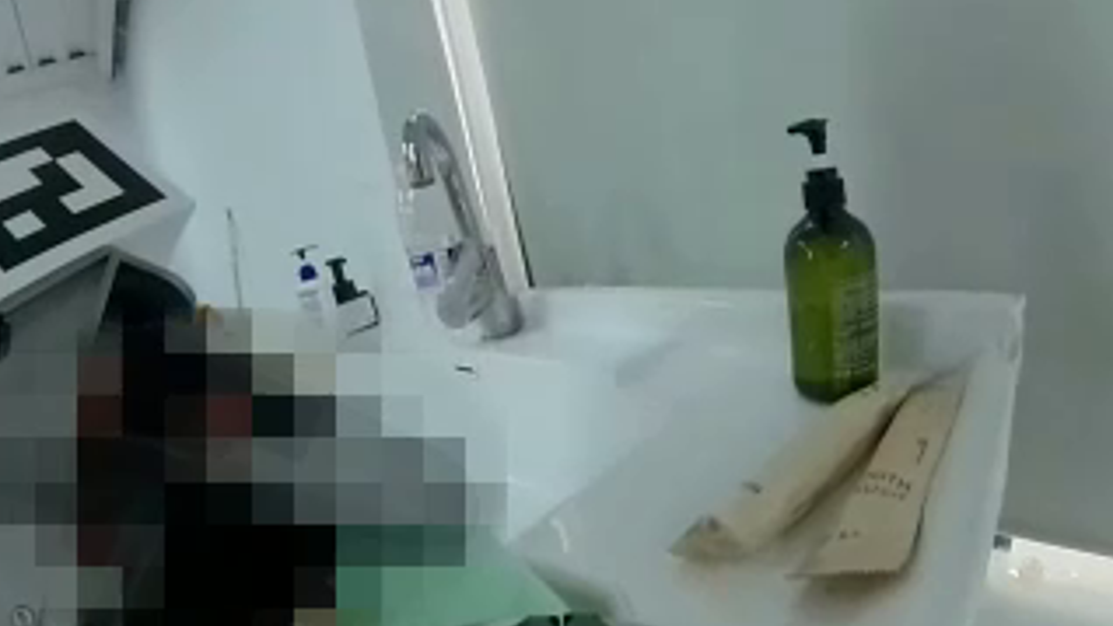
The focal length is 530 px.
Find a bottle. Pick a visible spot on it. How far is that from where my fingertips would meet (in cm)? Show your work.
Where the fingertips would meet: pixel (531, 618), depth ≈ 10.7 cm
Bottle: pixel (827, 250), depth ≈ 30.8 cm
Forward = object depth − fingertip depth = 30.8 − 10.7 = 20.1 cm
Right of the fingertips ≈ 17.2 cm
Down from the fingertips ≈ -12.8 cm
Straight-line distance = √(forward² + right² + down²) = √(20.1² + 17.2² + (-12.8)²) = 29.4 cm
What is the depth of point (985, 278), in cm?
45.6
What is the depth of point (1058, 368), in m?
0.427
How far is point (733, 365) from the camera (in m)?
0.423
